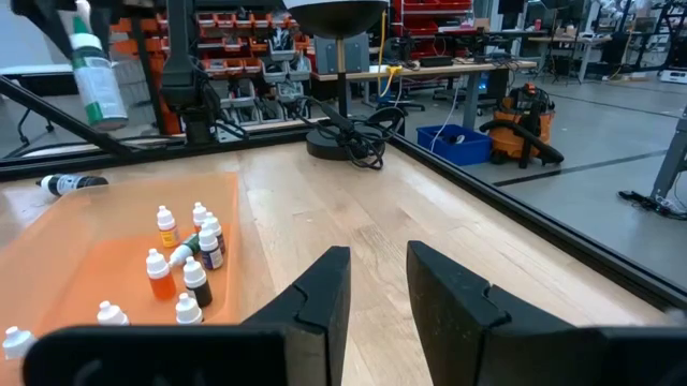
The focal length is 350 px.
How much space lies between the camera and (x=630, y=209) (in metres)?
2.009

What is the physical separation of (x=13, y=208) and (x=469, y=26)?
3.841 meters

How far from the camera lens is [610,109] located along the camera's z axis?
4.033 metres

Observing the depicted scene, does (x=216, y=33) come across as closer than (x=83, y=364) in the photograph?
No

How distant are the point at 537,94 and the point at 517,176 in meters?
0.626

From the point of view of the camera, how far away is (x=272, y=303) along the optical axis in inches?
2.58

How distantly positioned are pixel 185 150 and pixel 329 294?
2.248 ft

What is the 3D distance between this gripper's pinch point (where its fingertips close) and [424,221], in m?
0.332

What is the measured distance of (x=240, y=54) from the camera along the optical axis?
2167 mm

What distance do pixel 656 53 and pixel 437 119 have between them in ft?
12.352

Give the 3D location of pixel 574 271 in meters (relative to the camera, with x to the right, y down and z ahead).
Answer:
(0.223, 0.075, 0.334)

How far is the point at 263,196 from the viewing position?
0.506 m

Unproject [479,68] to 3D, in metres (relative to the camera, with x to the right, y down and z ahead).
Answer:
(0.989, -0.941, 2.545)

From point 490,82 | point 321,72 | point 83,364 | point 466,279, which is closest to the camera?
point 83,364

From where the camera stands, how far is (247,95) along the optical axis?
2213 mm

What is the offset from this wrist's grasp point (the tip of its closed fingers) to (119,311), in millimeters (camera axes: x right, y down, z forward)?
(-175, 66, 140)

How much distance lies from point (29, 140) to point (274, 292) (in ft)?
14.278

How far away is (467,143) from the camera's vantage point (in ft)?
8.521

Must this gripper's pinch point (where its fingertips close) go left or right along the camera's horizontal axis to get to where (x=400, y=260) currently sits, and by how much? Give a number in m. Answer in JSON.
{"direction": "right", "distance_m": 0.047}

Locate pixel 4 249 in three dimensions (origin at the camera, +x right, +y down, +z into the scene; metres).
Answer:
(-0.291, 0.046, 0.292)

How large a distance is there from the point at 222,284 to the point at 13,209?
1.305ft

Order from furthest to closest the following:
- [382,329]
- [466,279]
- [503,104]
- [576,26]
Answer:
[576,26] > [503,104] > [382,329] > [466,279]

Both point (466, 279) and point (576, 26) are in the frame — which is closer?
point (466, 279)

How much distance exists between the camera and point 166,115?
2.526 meters

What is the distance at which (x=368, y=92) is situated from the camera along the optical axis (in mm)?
3481

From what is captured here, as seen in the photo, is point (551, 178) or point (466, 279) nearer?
point (466, 279)

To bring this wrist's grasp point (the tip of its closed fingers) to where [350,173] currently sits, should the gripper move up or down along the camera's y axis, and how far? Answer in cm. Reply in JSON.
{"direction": "up", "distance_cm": 5.5}
